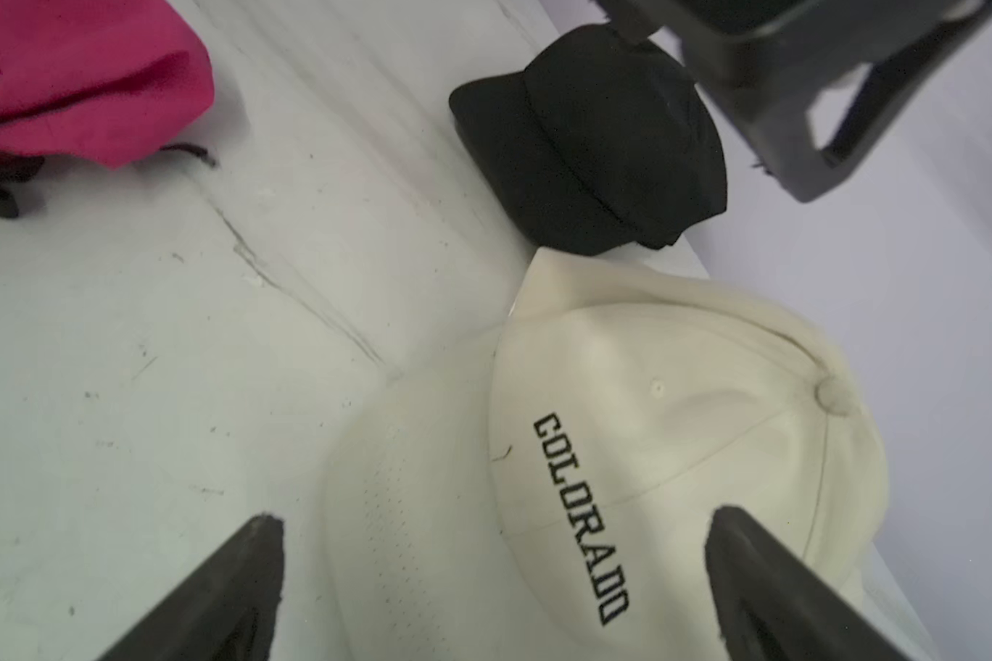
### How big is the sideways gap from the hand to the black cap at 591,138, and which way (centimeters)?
Approximately 7.4 centimeters to the right.

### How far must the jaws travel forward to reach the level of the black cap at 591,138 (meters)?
0.325 meters in the pointing direction.

